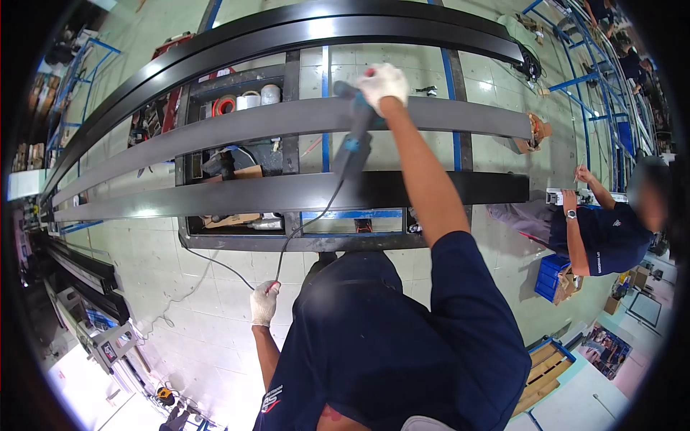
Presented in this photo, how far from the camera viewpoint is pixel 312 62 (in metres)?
1.288

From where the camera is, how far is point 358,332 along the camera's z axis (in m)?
0.280

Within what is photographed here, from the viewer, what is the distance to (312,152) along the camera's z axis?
1377 millimetres

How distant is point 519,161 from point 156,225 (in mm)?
3177

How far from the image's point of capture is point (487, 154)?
1412 millimetres

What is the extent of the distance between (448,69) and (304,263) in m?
1.414

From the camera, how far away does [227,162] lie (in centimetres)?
72.3

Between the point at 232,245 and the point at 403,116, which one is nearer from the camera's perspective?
the point at 403,116

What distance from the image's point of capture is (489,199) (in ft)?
1.982

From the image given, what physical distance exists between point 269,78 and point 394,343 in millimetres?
799

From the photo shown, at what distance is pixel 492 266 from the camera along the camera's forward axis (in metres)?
1.516

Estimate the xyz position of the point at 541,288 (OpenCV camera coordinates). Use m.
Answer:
(1.983, 0.803, 1.480)

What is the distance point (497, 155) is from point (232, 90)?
1778 millimetres

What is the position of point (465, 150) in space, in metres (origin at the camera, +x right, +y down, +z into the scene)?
(0.403, -0.203, 0.660)

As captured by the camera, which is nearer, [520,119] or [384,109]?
[384,109]

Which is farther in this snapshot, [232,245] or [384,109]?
[232,245]

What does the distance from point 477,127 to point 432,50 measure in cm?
112.8

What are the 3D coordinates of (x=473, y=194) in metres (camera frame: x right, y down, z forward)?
(0.384, -0.048, 0.596)

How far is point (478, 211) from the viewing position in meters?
1.441

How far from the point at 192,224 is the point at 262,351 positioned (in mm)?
552

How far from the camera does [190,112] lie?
641 mm
